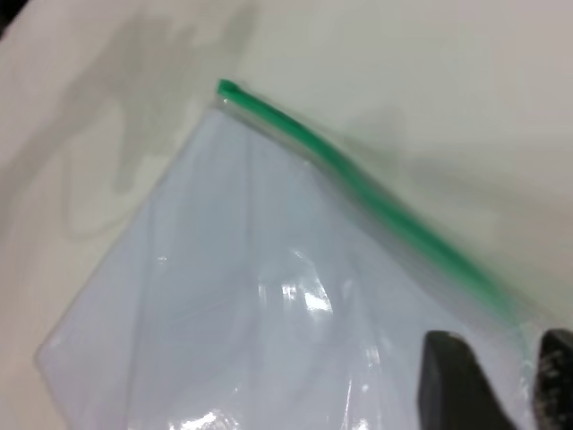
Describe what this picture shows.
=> A shiny clear bag with a green strip along one edge lies on a pale surface, with dark gripper tips at the lower right.
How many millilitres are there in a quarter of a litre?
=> There are 250 millilitres in a quarter of a litre.
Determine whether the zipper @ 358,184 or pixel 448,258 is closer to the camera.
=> Should be pixel 448,258.
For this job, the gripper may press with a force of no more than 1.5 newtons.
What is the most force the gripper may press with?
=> The gripper may press with at most 1.5 newtons.
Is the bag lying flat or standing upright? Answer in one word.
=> Flat
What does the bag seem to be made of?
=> Thin, see-through plastic
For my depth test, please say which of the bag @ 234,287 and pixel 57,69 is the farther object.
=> Pixel 57,69 lies farther out.
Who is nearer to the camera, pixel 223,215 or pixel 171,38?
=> Pixel 223,215, by the look of it.
